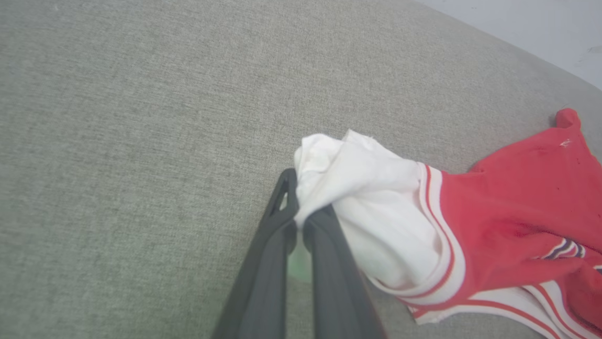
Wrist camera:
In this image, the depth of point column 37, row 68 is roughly 14.9 cm.
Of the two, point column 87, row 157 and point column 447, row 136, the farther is point column 447, row 136.
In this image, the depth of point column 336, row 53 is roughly 22.5 cm.
